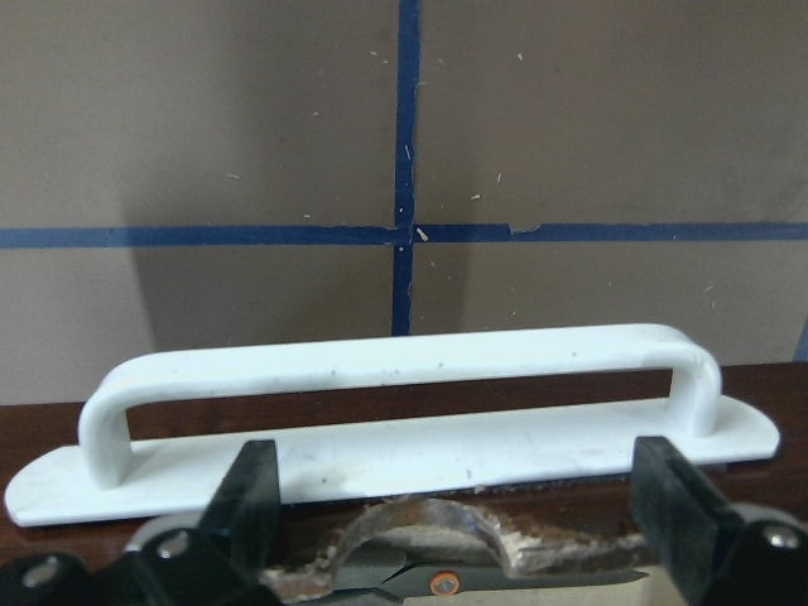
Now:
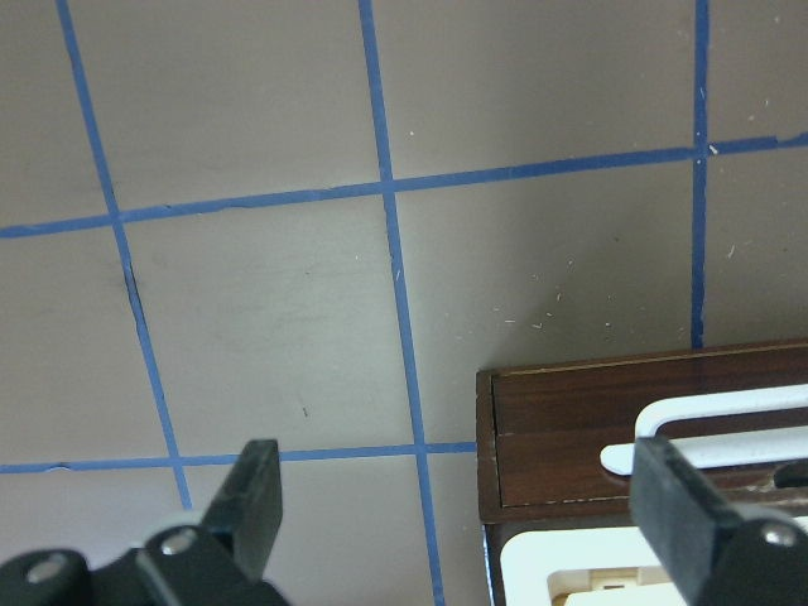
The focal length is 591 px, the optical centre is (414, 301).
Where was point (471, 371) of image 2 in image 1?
hidden
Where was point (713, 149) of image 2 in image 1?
[422, 234]
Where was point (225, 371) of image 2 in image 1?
out of view
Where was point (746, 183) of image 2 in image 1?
[465, 284]
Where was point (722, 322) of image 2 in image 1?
hidden
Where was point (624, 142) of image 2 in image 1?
[291, 210]
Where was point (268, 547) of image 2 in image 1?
on the gripper
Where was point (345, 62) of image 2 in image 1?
out of view
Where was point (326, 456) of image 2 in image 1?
out of view
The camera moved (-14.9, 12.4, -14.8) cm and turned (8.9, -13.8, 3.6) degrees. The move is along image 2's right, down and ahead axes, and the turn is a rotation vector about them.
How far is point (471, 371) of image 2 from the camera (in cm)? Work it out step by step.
Same point in image 1: hidden, so can't triangulate
Depth ≈ 50.8 cm
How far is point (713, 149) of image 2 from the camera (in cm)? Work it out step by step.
Same point in image 1: (422, 234)
Lens distortion: small
With the camera's turn undone = (422, 234) rotated by (-8.9, 13.8, -3.6) degrees = (566, 321)
Parallax in y = 321 - 149 = 172 px
Pixels from centre = 321 - 301 = 20 px
Depth = (focal length * move down - pixels from centre * move ahead) / parallax = (591 * 12.4 - 20 * (-14.8)) / 172 = (7328.4 - (-296)) / 172 = 7624.4 / 172 = 44.3 cm
